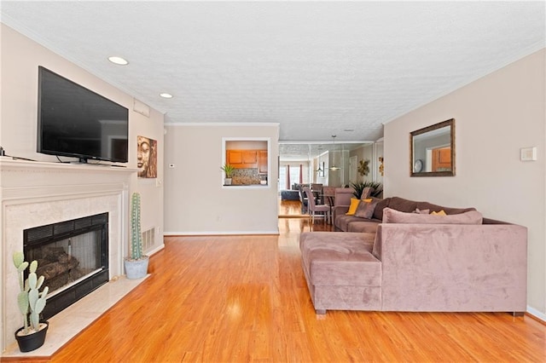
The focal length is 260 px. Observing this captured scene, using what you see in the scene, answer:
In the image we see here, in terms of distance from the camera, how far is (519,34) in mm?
2111

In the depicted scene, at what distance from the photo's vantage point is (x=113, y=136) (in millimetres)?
2945

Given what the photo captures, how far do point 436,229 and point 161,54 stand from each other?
305cm

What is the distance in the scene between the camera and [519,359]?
71.0 inches

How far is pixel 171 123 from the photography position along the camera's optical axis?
5434 mm

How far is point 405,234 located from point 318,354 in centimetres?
126

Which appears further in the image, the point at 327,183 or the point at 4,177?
the point at 327,183

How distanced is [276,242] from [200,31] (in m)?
3.81

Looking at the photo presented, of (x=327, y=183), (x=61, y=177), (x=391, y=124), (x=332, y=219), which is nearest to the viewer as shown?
(x=61, y=177)

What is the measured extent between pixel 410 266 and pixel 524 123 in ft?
5.73

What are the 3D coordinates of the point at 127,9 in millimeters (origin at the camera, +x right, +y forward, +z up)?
(-1019, 1807, 1205)

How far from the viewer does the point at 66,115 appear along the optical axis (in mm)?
2256

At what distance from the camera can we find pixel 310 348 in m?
1.90

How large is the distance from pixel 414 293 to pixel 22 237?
3257mm

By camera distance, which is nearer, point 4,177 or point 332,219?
point 4,177

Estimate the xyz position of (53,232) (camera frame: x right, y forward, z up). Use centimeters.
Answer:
(-196, 230, -45)

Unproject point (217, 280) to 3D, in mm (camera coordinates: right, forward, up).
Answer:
(-679, 3133, -1208)

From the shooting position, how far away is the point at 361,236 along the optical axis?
329cm

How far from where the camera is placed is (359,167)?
8.62 m

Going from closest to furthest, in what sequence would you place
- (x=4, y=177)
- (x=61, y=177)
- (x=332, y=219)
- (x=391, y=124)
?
(x=4, y=177), (x=61, y=177), (x=391, y=124), (x=332, y=219)

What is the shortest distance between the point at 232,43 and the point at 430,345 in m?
2.89

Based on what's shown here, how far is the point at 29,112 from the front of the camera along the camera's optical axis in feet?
6.94

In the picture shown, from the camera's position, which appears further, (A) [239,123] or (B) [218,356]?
(A) [239,123]
